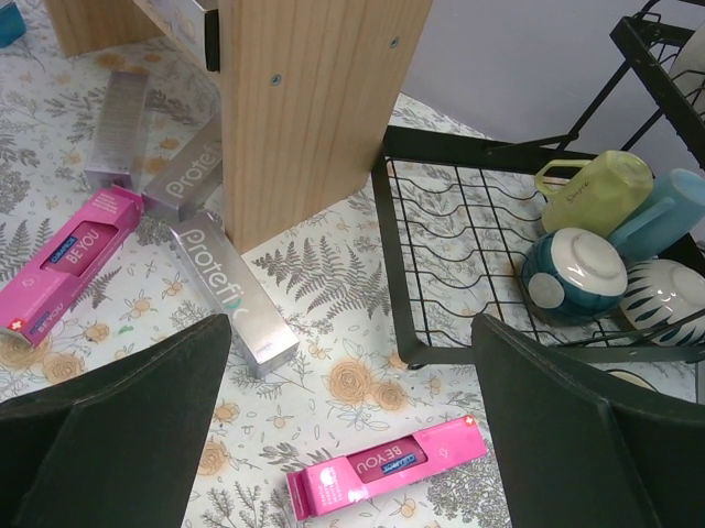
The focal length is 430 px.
Which side of the frame should the arm head for if it wants to touch the pink Curaprox toothpaste box located at [45, 288]: left or right?
A: right B: left
-> B
Would the pink Curaprox toothpaste box located at [45, 288] have to move rightward in the picture to reach its centre?
A: yes B: no
-> A
